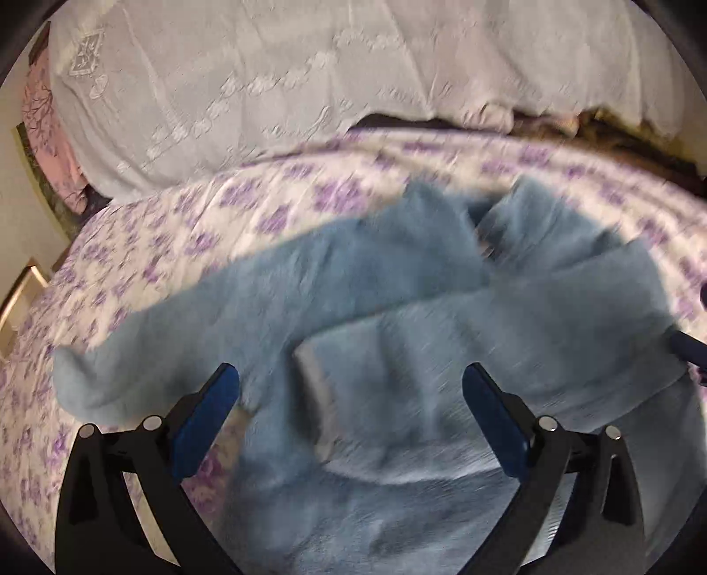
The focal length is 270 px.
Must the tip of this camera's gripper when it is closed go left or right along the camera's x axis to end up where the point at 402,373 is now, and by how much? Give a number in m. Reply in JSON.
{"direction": "right", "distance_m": 0.030}

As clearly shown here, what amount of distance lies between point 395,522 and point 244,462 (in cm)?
8.2

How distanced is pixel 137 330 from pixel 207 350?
0.348 feet

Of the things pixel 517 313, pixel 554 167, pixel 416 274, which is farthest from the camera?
pixel 554 167

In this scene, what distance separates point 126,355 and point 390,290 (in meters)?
0.233

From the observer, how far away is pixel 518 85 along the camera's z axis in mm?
292

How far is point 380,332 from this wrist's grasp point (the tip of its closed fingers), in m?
0.040

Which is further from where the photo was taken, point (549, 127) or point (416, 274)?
point (549, 127)

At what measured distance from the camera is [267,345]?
0.162 m

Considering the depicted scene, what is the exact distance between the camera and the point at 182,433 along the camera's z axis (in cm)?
6.2

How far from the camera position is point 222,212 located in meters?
0.323

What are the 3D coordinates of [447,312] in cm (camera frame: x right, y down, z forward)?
(6.2, 1.4, 16.4)

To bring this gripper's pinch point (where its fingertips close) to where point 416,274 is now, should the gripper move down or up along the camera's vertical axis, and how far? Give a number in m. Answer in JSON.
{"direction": "up", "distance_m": 0.047}

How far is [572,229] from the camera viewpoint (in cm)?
18.1

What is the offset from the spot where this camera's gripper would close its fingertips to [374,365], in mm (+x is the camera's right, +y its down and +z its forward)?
(14, 8, 21)

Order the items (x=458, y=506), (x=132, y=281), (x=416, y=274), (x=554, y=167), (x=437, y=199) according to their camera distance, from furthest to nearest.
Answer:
1. (x=132, y=281)
2. (x=554, y=167)
3. (x=437, y=199)
4. (x=416, y=274)
5. (x=458, y=506)

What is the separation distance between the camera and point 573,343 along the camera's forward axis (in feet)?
0.422

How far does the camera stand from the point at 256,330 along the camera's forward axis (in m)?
0.172

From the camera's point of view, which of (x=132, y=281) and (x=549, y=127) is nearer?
(x=132, y=281)

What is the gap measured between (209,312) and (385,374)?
13.9 cm

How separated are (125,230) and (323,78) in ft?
1.743

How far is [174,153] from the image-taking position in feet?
1.557

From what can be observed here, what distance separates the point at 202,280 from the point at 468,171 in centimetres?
30.4

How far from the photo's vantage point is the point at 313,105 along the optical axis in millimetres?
410

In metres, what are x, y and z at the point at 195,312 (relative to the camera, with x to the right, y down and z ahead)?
(-0.125, 0.018, 0.193)

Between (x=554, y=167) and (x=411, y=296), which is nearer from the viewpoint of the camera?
(x=411, y=296)

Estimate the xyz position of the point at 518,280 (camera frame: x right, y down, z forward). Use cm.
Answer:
(12.3, -0.7, 17.1)
